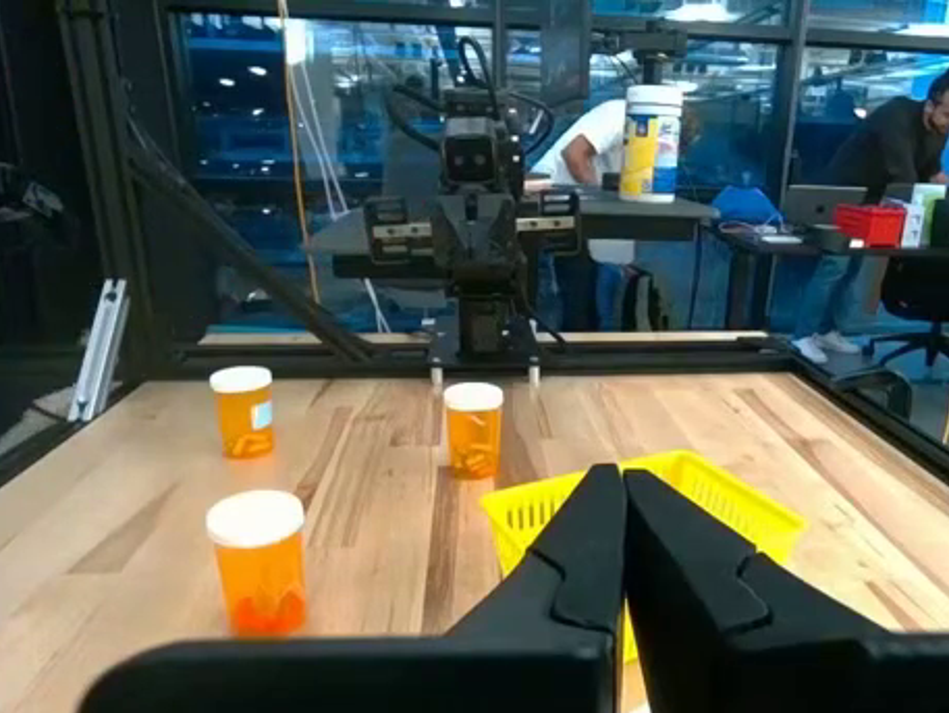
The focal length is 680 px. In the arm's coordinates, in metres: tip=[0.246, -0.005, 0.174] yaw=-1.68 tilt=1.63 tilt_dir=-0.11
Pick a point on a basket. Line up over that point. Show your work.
Basket: pixel (524, 506)
Where the gripper would land: below the image
Gap right in the image ≈ -0.034 m
Gap up in the image ≈ 0.255 m
Image right, in the arm's axes = (cos(yaw), sin(yaw)) = (cos(-1.68), sin(-1.68)) = (-0.109, -0.994)
Image up, in the arm's axes = (-sin(yaw), cos(yaw)) = (0.994, -0.109)
Move = gap right × image right + gap up × image up = -0.034 × (-0.109, -0.994) + 0.255 × (0.994, -0.109) = (0.257, 0.006) m
New position = tip + move = (0.246, -0.005) + (0.257, 0.006) = (0.503, 0.001) m
Distance to move = √(0.257² + 0.006²) = 0.257 m
Lined up before the move (within 0.02 m)? 0.257 ≥ 0.02, so no
